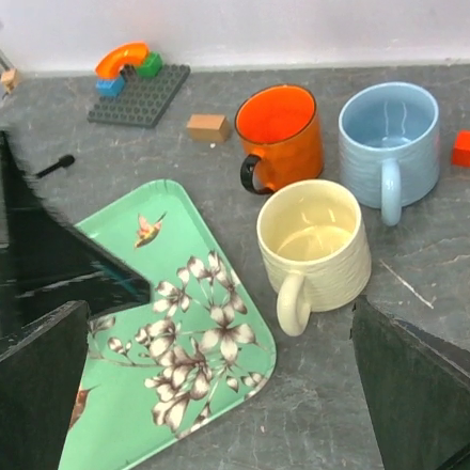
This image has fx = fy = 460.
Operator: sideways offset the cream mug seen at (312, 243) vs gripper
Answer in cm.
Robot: 9.3 cm right
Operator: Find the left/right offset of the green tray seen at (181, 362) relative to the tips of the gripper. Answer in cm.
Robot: 4.1 cm left
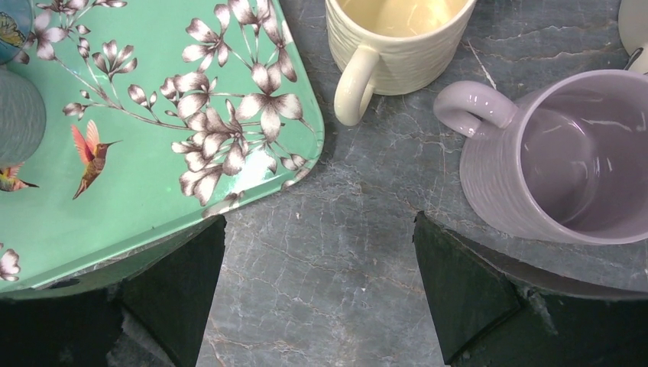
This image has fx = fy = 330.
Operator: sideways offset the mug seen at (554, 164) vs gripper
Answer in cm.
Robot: 17.8 cm right
